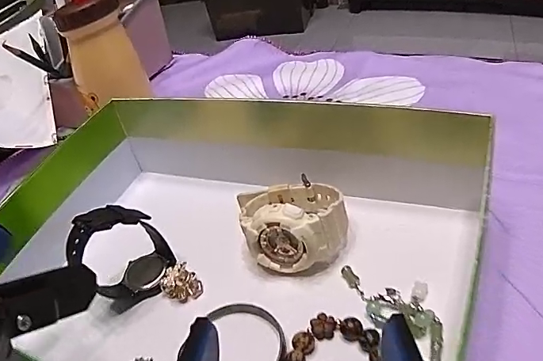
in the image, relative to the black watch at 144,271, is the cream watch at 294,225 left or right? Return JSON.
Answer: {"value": "right"}
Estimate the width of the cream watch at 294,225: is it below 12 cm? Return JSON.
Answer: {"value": true}
